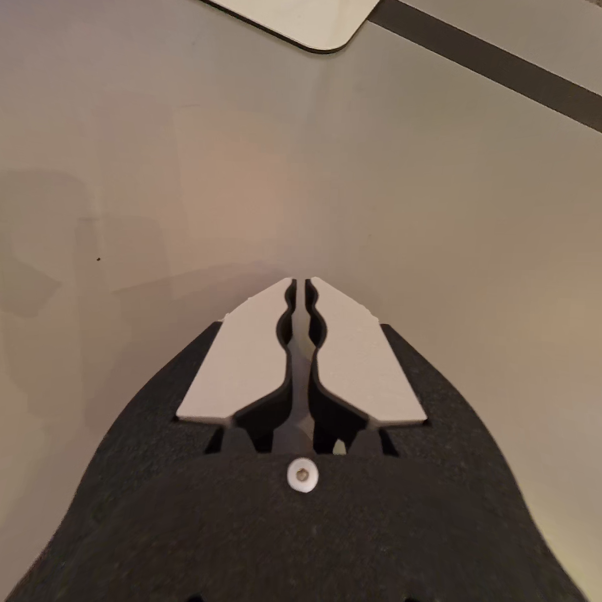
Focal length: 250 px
estimated depth of pixel [18, 70] (cm)	19.3
range offset pixel [392, 144] behind pixel [282, 462] (cm)	15.2
pixel [506, 422] to pixel [282, 462] dist (cm)	16.6
pixel [561, 154] depth (cm)	21.4
range to pixel [153, 426] (cm)	6.1
camera-nearest of pixel [506, 422] and pixel [458, 126]	pixel [506, 422]
est. distance pixel [392, 144] to pixel [153, 426] (cm)	23.8
